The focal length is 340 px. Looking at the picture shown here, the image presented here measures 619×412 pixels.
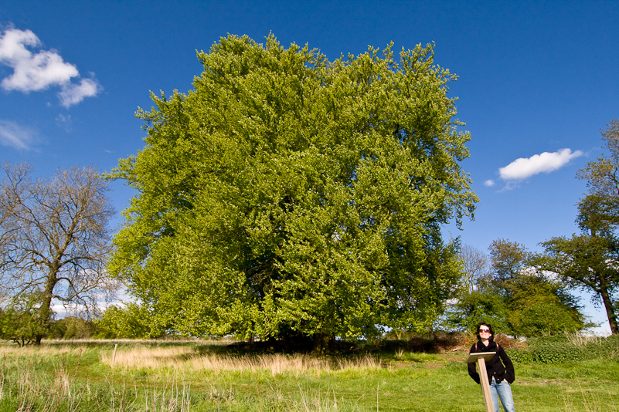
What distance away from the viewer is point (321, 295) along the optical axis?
12.3m

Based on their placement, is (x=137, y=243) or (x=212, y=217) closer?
(x=212, y=217)

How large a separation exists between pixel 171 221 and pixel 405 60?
14.9 m

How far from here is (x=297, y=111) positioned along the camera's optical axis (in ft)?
57.8

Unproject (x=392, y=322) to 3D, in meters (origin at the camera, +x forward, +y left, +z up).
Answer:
(15.10, -3.62, -5.13)

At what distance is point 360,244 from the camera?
13.3m

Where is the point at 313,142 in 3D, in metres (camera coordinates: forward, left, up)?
(16.08, -0.18, 2.97)

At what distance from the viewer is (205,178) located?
57.3 feet

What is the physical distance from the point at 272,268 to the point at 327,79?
36.0ft

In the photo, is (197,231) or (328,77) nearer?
(197,231)

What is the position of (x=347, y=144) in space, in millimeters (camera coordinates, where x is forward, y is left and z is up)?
(15742, -1729, 2806)

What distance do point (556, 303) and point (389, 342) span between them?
50.5 feet

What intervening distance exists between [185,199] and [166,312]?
6168mm

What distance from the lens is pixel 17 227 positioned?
23781mm

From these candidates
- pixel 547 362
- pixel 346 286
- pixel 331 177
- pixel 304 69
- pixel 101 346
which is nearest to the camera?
pixel 346 286

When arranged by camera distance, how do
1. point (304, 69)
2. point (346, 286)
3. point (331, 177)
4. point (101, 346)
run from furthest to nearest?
point (101, 346)
point (304, 69)
point (331, 177)
point (346, 286)

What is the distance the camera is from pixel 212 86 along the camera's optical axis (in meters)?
19.5

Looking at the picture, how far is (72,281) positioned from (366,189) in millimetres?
22860

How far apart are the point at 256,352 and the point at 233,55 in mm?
17582

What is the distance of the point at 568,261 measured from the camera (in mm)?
32875

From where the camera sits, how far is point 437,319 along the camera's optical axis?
1666cm

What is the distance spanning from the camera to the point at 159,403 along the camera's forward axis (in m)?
7.05

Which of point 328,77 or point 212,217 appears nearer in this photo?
point 212,217
